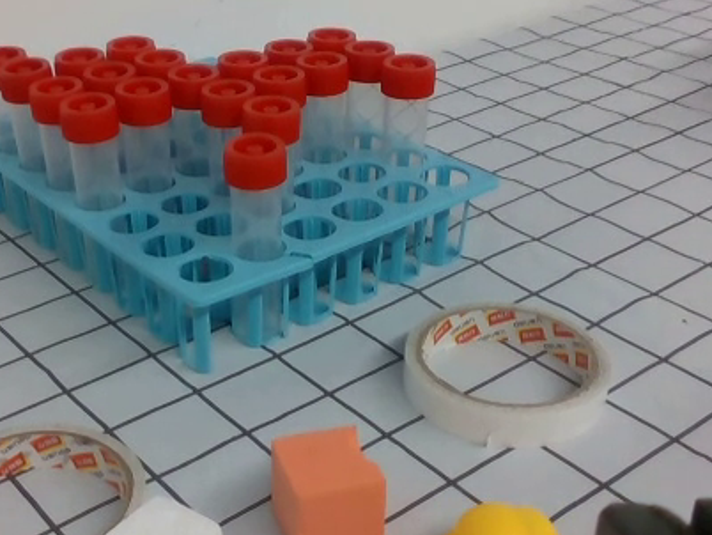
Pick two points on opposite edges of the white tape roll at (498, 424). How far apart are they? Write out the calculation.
True size: about 9.3 cm
Opposite edges: (404, 375), (608, 375)
Apparent size = 608 - 404 = 204 px
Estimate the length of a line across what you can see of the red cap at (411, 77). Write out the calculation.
True size: about 2.8 cm
Opposite edges: (383, 77), (434, 77)
Apparent size = 434 - 383 = 51 px
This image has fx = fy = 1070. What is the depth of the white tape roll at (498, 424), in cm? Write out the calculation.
Depth = focal length * true size / apparent size = 1070 * 9.3 / 204 = 48.8 cm
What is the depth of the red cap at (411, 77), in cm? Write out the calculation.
Depth = focal length * true size / apparent size = 1070 * 2.8 / 51 = 58.7 cm
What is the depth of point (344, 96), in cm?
60.6
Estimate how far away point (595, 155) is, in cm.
75.9
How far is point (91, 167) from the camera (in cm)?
56.6
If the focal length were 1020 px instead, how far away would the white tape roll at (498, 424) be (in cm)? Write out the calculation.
Depth = focal length * true size / apparent size = 1020 * 9.3 / 204 = 46.5 cm
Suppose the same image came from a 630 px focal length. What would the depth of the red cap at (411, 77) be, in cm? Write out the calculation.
Depth = focal length * true size / apparent size = 630 * 2.8 / 51 = 34.6 cm
